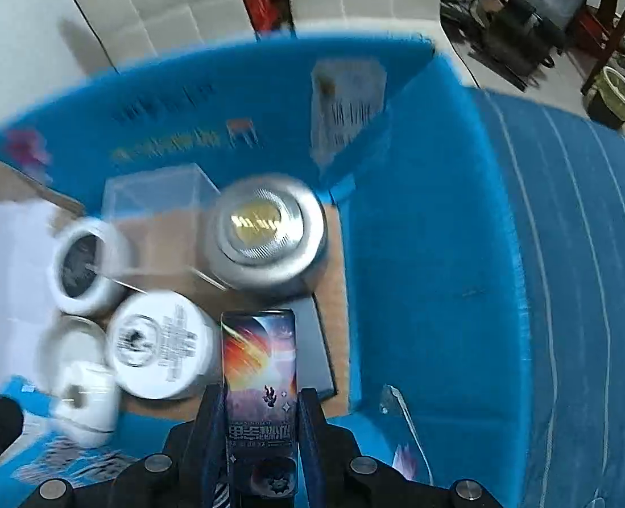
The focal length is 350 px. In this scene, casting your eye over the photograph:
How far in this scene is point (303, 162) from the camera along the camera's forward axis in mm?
221

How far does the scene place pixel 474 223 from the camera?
0.134m

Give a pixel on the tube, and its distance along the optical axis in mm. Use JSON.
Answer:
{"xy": [261, 376], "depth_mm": 103}

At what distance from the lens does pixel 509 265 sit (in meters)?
0.115

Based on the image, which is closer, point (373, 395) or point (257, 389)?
point (257, 389)

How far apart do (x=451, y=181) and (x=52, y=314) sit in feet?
0.955

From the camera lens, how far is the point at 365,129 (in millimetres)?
198

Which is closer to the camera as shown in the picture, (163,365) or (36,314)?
(163,365)

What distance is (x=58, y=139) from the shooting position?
18.9 cm

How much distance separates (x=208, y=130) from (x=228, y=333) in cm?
14.2

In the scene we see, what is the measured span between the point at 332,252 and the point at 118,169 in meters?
0.161

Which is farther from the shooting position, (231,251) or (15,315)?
(15,315)

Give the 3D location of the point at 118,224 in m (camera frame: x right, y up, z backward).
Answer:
(-0.114, 0.021, -0.185)

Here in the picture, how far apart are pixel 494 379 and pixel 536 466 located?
151 millimetres

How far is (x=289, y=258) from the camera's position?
0.573 feet

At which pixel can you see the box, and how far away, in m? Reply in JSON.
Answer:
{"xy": [422, 240], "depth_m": 0.165}

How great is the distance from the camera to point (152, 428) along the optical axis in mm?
187

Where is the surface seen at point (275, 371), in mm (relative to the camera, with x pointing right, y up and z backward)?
(-11, -36, -104)

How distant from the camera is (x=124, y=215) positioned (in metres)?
0.187
